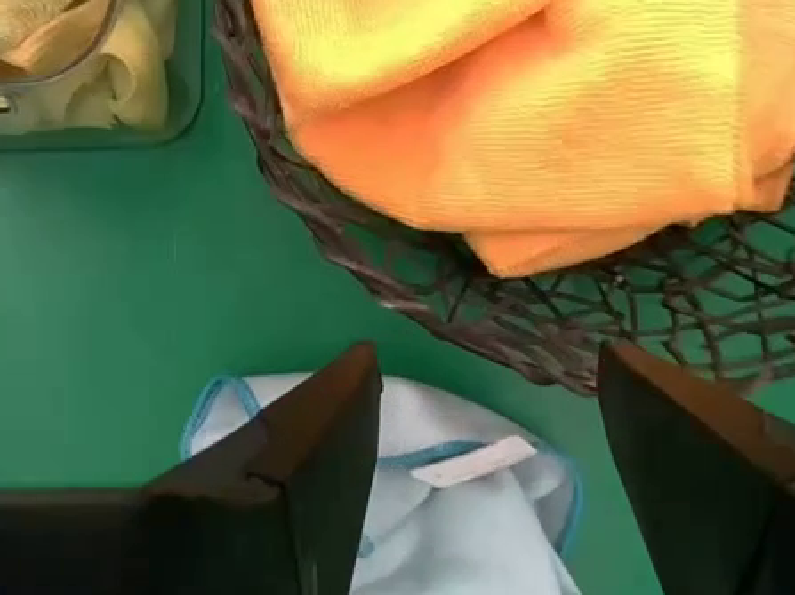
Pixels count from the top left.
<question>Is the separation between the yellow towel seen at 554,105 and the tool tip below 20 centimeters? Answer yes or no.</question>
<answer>yes</answer>
